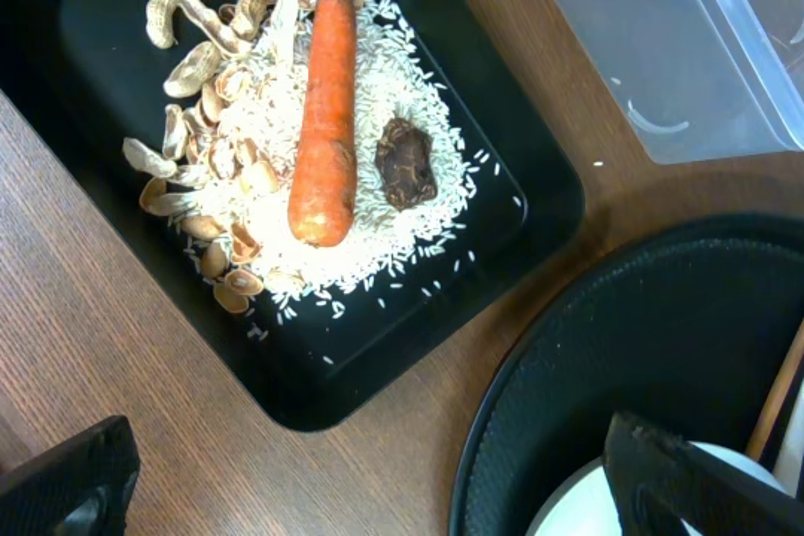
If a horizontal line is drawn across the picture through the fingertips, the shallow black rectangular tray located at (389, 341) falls above it.
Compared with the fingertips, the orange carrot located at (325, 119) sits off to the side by 2.4 cm to the left.
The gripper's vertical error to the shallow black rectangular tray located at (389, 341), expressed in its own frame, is 7.9 cm down.
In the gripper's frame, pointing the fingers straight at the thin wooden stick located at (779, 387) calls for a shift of 26.1 cm to the right and 13.2 cm down.
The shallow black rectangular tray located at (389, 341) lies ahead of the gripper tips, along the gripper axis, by 14.8 cm.
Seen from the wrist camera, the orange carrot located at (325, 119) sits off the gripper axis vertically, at 3.5 cm up.
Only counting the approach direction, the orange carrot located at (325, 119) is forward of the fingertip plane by 16.6 cm.
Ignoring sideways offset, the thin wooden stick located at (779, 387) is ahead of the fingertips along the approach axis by 17.3 cm.
